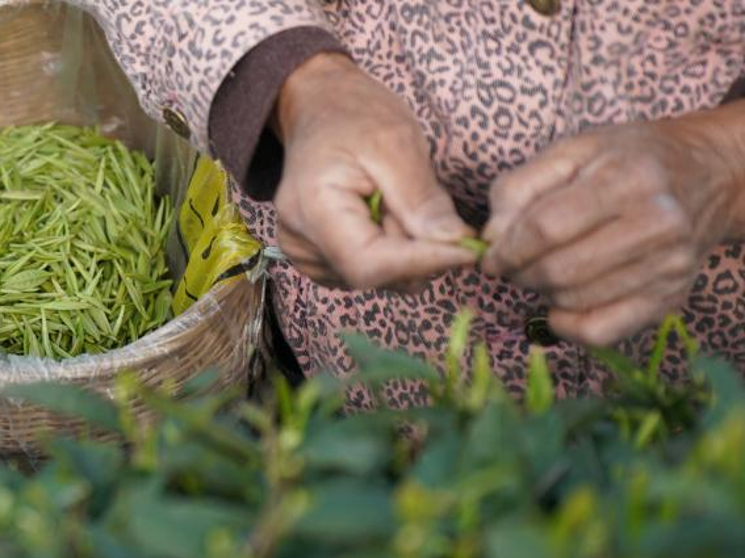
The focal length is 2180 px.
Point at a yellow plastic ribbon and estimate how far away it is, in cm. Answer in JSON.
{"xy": [212, 235], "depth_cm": 126.2}
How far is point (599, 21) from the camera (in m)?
1.093
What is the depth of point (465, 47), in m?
1.124
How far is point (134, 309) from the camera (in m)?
1.302
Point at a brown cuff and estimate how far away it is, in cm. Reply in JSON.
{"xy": [258, 105], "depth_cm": 111.3}
